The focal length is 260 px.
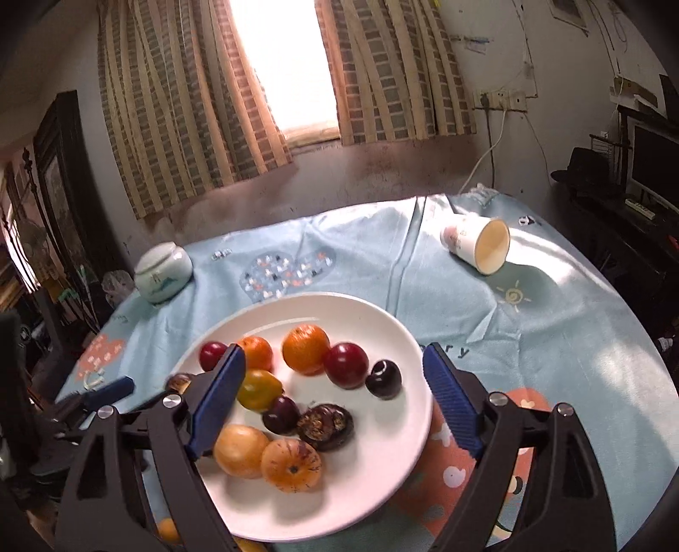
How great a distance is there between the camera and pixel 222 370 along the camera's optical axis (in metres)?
0.09

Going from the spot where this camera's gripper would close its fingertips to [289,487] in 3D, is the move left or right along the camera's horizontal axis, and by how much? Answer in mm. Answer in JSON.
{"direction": "left", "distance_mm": 32}

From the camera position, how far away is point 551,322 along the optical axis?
0.20 metres

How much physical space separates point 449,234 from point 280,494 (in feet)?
1.13

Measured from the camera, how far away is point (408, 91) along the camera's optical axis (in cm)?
61.1

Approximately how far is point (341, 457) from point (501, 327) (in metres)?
0.19

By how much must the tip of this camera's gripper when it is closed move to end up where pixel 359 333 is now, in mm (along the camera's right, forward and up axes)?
(22, 131, -20)

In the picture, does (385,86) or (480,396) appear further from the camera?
(385,86)

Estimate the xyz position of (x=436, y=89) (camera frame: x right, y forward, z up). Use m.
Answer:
(0.315, 0.617, 0.587)

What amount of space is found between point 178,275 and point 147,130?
0.91 metres

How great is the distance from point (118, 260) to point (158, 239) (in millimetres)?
434

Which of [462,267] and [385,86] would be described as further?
[385,86]

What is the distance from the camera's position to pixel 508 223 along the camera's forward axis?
357 millimetres

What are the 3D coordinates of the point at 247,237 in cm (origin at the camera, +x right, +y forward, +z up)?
(-20.2, 56.8, 9.1)

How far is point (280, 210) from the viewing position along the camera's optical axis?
1058mm

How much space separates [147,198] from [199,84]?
24.62 inches

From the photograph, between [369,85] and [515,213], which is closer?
[515,213]

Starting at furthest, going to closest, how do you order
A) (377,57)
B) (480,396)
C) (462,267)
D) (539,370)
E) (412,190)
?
(412,190)
(377,57)
(462,267)
(539,370)
(480,396)

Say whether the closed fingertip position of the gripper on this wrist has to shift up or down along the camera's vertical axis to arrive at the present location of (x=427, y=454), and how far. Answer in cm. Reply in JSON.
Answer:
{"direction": "down", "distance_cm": 9.4}

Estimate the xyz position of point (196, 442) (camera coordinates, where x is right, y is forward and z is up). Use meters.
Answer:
(-0.042, 0.059, -0.050)

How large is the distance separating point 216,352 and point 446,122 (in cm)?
86.3

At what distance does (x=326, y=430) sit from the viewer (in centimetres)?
16.5

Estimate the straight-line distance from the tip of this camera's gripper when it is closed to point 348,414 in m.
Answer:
0.08

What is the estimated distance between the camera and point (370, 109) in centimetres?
72.1

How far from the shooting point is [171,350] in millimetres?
315

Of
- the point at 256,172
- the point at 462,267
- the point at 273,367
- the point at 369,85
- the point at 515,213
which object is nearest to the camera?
the point at 273,367

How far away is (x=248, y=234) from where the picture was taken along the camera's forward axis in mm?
585
